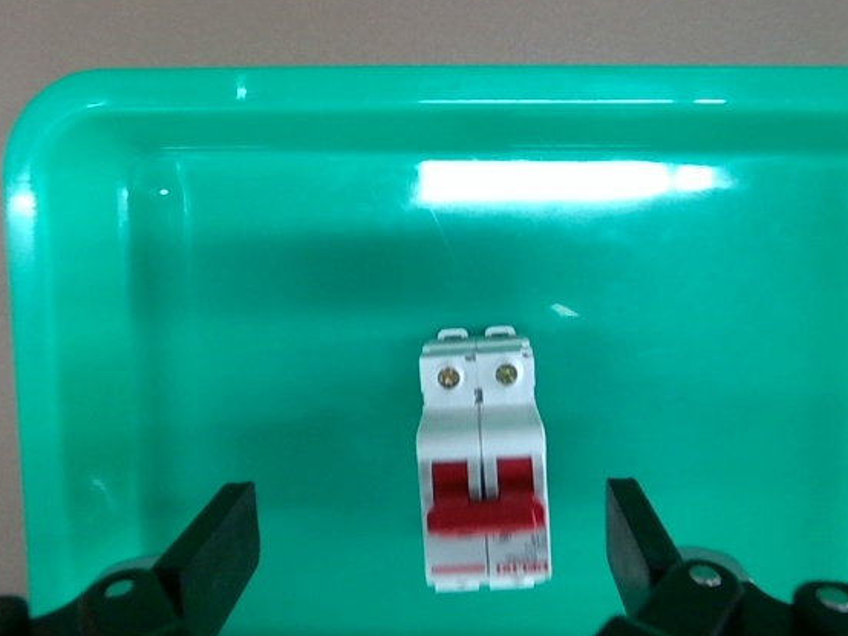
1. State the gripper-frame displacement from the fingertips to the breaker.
1.4 centimeters to the right; 1.5 centimeters up; 0.5 centimeters forward
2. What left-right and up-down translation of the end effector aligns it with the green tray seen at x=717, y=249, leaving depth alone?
10.4 centimeters to the right; 6.2 centimeters up
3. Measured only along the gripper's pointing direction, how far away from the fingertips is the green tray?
6.4 centimeters
